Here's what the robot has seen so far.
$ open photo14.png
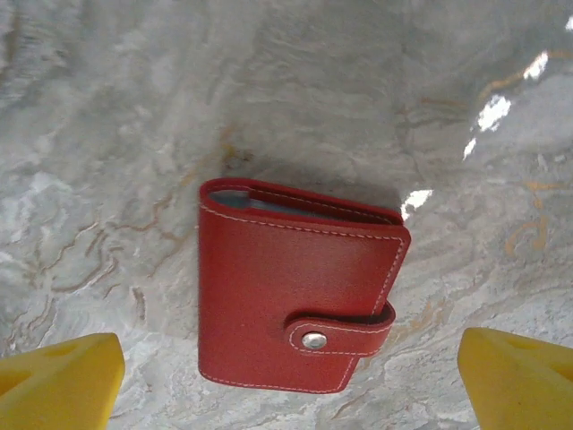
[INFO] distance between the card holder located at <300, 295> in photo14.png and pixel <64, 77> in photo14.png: 0.114 m
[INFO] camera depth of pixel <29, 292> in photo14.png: 0.190 m
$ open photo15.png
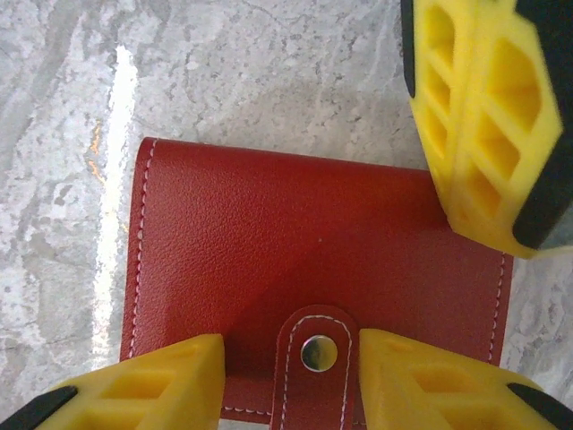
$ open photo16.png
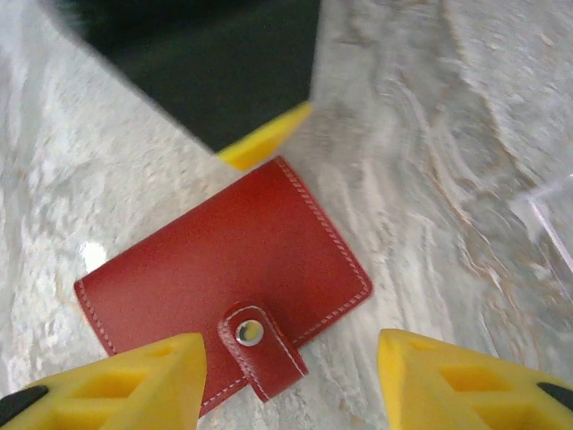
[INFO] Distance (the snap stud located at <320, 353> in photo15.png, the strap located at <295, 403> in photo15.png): 0.016 m
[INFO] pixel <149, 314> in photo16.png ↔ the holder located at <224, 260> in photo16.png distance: 0.037 m
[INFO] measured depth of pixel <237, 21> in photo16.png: 0.083 m
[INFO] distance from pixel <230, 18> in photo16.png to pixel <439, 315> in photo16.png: 0.146 m
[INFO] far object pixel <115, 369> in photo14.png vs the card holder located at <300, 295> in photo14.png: The card holder located at <300, 295> in photo14.png
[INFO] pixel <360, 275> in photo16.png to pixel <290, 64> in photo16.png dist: 0.088 m
